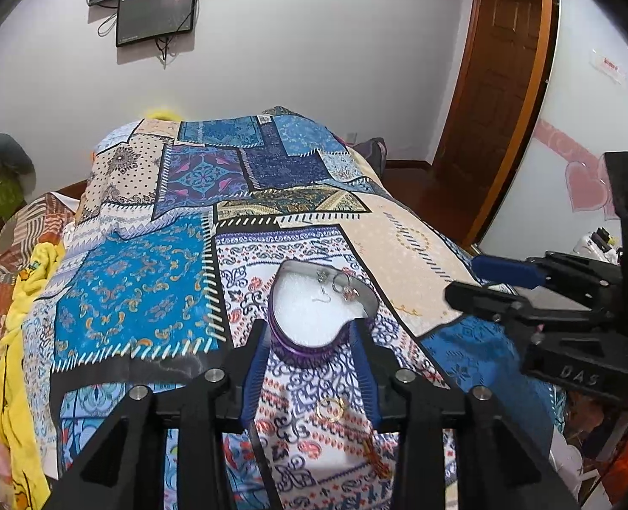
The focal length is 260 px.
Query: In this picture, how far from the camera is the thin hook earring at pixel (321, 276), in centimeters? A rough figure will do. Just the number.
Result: 26
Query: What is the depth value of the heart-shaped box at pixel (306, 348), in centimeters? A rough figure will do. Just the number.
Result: 18
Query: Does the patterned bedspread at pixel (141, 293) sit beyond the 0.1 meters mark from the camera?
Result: yes
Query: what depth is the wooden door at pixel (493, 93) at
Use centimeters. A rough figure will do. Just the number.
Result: 126
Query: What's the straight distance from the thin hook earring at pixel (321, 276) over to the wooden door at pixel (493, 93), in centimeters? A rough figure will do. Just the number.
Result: 201
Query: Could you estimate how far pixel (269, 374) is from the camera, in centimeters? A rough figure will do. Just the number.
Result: 19
